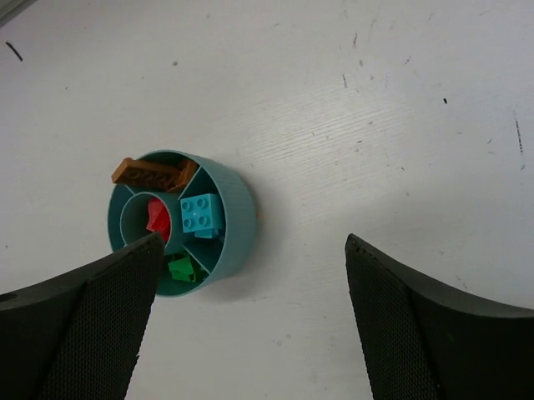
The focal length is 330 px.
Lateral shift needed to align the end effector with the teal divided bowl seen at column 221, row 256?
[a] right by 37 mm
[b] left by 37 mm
b
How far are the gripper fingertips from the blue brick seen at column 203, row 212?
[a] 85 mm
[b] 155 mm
b
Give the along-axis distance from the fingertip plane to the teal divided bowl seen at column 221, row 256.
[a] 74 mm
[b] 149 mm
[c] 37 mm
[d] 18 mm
a
